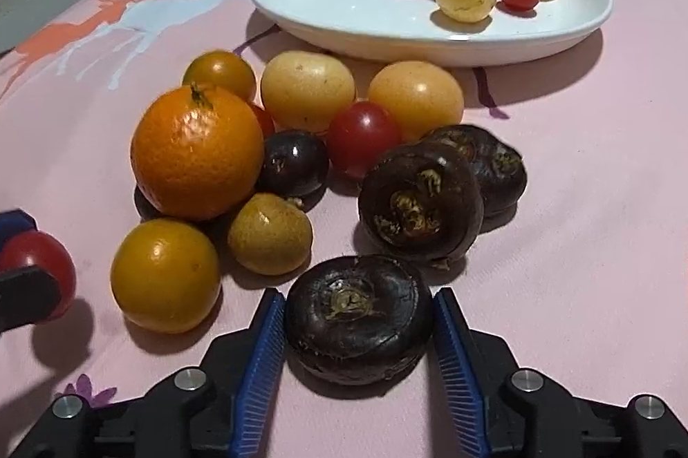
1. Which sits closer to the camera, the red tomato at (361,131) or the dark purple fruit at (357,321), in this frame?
the dark purple fruit
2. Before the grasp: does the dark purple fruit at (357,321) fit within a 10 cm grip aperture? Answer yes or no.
yes
